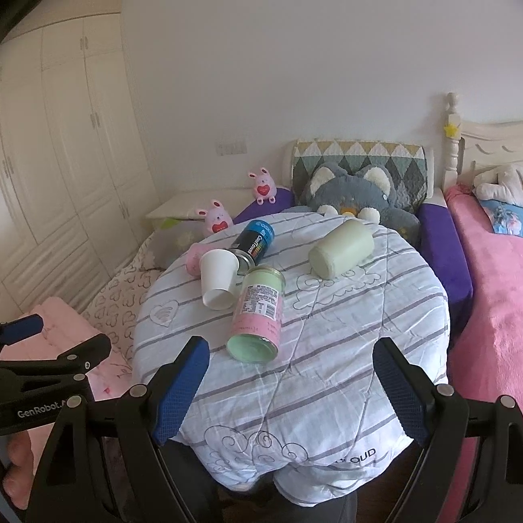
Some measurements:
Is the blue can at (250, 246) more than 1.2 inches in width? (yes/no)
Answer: Yes.
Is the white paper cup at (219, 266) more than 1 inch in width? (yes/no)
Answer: Yes.
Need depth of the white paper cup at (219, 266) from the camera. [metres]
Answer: 0.390
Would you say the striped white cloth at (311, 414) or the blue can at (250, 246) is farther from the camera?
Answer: blue can
